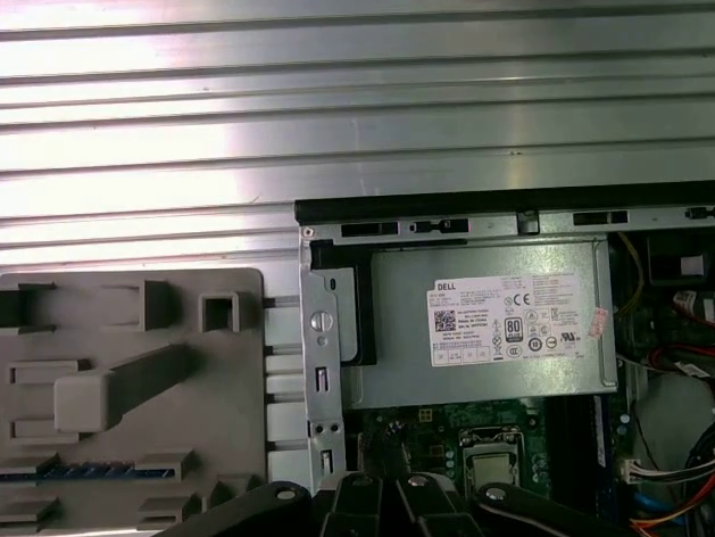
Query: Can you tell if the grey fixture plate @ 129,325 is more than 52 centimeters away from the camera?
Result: No.
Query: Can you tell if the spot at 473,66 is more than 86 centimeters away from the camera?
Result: No.
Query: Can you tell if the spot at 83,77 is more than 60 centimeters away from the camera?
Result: No.
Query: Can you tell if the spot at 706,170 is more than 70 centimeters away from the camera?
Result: No.
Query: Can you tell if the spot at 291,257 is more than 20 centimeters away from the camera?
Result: Yes.
